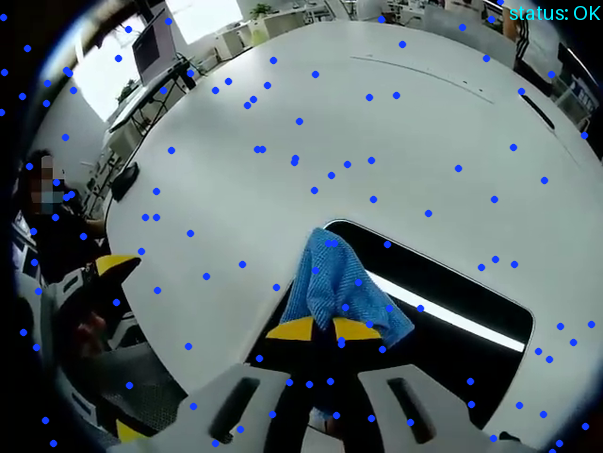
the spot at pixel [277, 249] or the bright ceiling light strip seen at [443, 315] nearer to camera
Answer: The bright ceiling light strip seen at [443, 315].
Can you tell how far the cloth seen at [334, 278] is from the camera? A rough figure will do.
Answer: 11cm.
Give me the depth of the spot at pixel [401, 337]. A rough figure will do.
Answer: 11cm.
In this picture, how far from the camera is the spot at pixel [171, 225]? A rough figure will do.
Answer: 20cm.
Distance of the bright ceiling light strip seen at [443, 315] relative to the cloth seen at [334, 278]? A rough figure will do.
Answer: 9cm.
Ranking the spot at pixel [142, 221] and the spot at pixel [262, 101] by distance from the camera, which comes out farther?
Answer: The spot at pixel [262, 101].
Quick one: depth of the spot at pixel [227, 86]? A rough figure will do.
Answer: 35cm.
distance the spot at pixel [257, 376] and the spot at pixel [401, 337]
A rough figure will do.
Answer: 9cm.
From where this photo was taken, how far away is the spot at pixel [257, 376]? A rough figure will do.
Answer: 5cm.
